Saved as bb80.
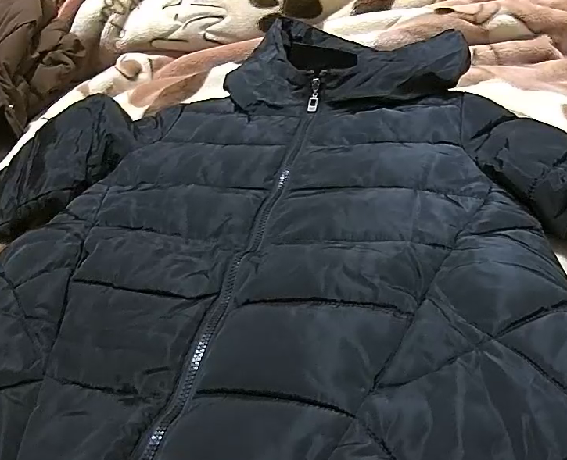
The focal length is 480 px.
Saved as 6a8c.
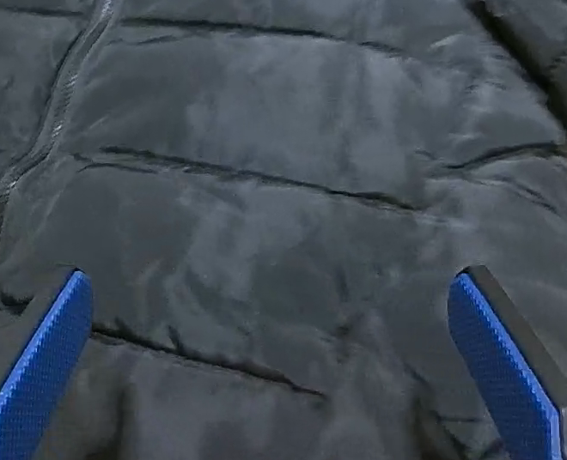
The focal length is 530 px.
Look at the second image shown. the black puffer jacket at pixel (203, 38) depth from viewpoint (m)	0.22
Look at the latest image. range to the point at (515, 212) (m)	0.18
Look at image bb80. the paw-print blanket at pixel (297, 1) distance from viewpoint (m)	0.82
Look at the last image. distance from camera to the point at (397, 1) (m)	0.23
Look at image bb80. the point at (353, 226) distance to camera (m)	0.37
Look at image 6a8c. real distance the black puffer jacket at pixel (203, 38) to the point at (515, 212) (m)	0.15
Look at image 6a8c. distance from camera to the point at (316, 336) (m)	0.16
